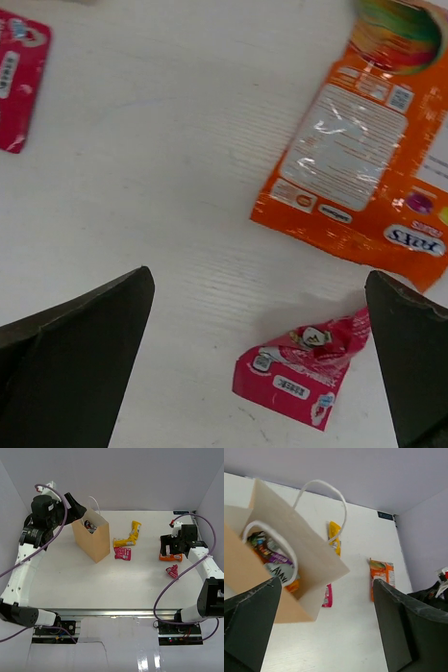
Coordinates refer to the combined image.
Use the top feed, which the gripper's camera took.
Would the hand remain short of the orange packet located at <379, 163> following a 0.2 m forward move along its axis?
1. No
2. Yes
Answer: 1
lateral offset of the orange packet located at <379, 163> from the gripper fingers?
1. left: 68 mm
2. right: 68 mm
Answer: 2
